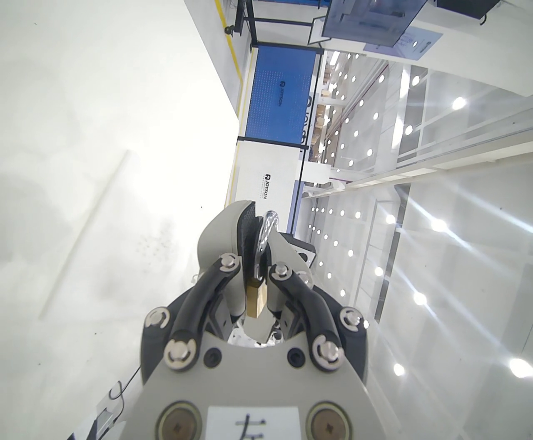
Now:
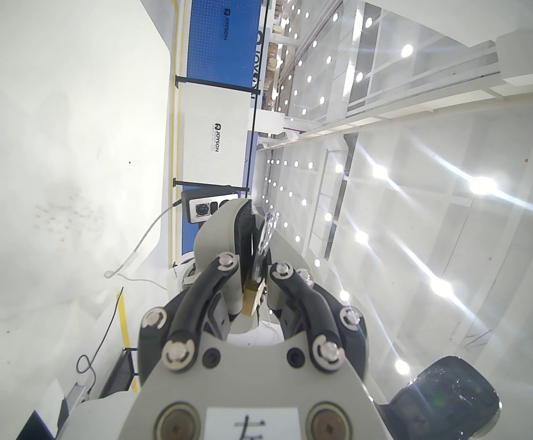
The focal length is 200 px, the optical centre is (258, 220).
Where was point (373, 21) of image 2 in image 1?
[420, 79]
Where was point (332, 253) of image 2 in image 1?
[383, 314]
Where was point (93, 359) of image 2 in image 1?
[125, 388]
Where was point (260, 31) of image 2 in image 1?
[311, 96]
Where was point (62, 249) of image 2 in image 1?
[148, 272]
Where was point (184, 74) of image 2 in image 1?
[243, 134]
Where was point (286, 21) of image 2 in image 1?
[334, 85]
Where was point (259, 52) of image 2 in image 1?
[308, 113]
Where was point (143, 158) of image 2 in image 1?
[210, 204]
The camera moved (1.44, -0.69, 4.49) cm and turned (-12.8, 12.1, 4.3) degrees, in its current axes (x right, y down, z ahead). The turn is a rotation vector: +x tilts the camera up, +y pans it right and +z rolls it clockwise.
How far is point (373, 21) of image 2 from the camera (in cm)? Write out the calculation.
Match in image 1: (420, 79)
Lens distortion: too large to triangulate
Estimated depth ≈ 509.4 cm
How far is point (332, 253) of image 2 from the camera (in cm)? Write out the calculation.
Match in image 1: (383, 314)
Lens distortion: small
Corrected for the turn = (383, 314) rotated by (12.8, -12.1, -4.3) degrees = (328, 251)
Shift in x = 328 - 332 = -4 px, too small to triangulate
Estimated depth ≈ 657.6 cm
